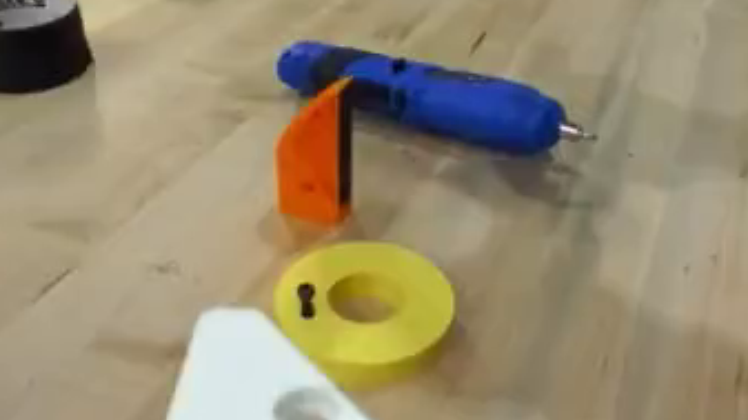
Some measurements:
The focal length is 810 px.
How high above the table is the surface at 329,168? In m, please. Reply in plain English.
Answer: It's 0.037 m up.
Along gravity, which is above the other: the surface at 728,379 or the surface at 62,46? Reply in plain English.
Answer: The surface at 62,46 is higher.
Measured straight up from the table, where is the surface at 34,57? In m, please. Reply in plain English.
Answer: Its height is 0.026 m.
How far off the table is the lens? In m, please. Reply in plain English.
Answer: It's 0.285 m up.
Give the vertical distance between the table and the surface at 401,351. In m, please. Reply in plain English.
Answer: Its height is 0.016 m.
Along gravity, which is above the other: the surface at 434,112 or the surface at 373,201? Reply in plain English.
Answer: The surface at 434,112 is higher.
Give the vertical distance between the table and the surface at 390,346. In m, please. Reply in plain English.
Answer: Its height is 0.016 m.
